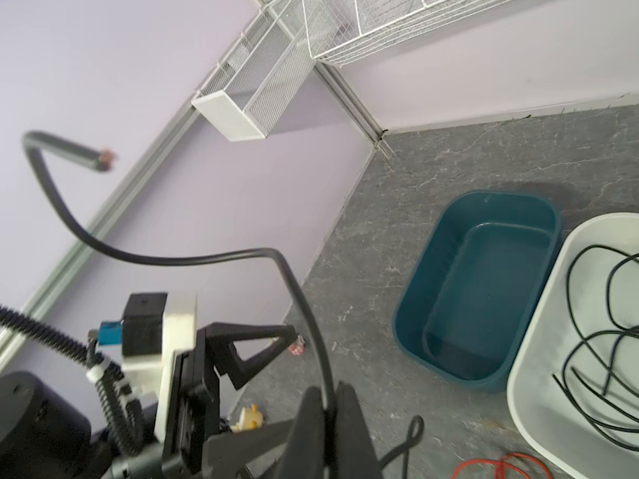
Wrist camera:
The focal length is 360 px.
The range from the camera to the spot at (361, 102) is 87.7 cm.
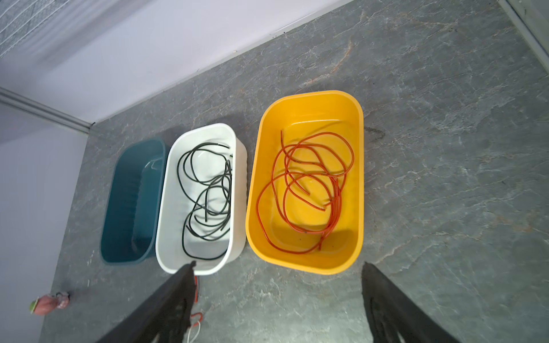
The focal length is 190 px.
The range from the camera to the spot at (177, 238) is 37.6 cm.
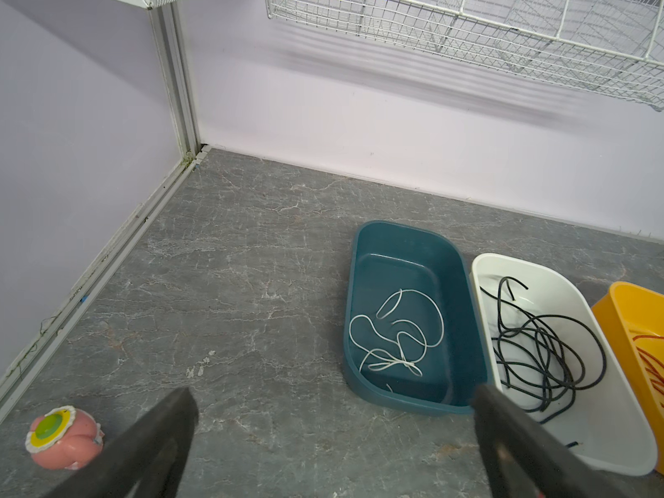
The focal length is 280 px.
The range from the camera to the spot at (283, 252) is 44.9 cm.
